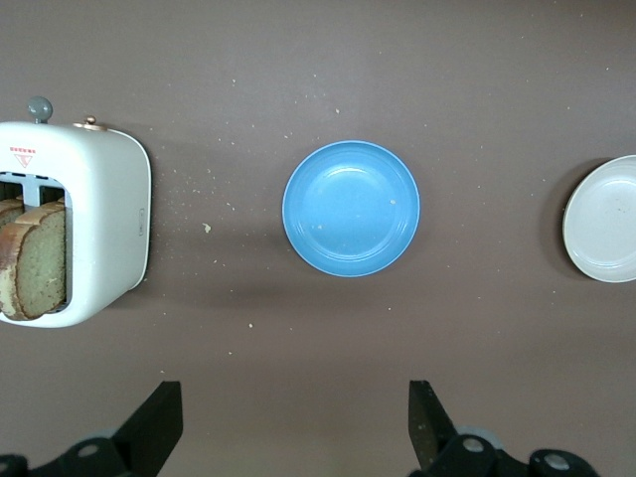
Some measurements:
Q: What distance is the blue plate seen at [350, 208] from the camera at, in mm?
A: The depth is 572 mm.
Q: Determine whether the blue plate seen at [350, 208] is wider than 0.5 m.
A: no
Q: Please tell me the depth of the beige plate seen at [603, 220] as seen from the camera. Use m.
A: About 0.596 m from the camera.
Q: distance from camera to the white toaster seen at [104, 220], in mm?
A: Estimated at 426 mm.
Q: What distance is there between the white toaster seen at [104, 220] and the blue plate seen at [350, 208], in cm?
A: Approximately 32.0 cm.
